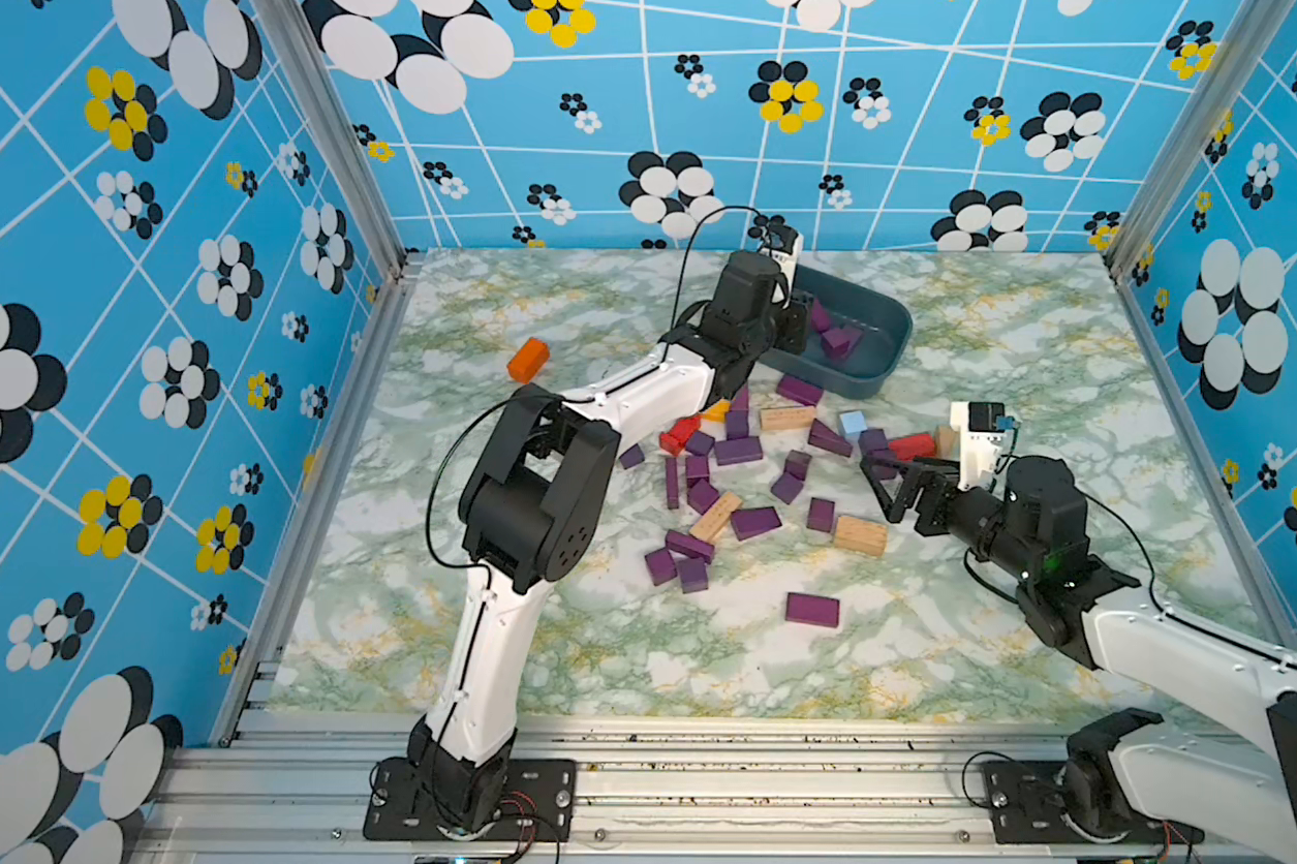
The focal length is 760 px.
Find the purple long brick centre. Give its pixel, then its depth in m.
(748, 523), 0.937 m
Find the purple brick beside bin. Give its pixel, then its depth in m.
(793, 389), 1.060 m
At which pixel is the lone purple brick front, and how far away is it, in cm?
(821, 610), 86.6 cm
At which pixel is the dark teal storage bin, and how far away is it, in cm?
(885, 321), 110.3 cm
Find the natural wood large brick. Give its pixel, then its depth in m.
(852, 533), 0.905 m
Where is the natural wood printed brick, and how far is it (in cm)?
(775, 419), 102.5 cm
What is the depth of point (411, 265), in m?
1.253
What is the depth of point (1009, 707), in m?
0.812
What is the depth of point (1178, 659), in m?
0.542
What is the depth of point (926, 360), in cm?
110.9
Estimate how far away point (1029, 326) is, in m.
1.146
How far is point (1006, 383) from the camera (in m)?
1.072
